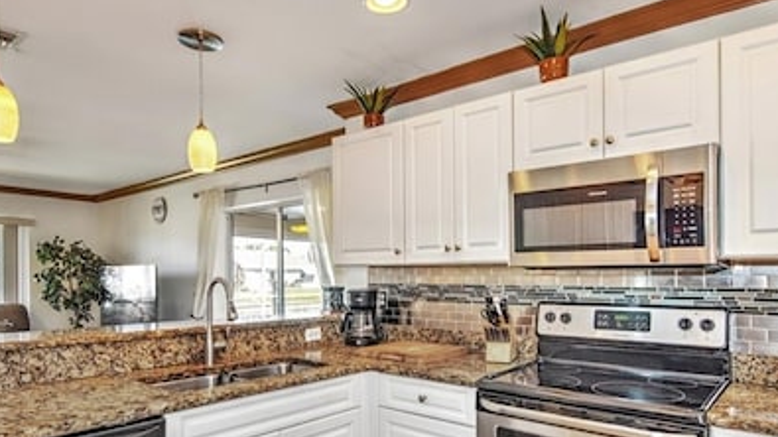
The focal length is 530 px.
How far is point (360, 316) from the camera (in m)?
3.035
